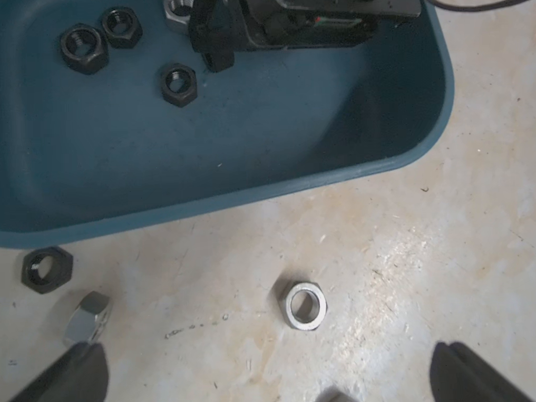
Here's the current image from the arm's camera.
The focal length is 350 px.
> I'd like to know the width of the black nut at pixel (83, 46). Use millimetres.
25mm
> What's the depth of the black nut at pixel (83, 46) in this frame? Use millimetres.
212mm
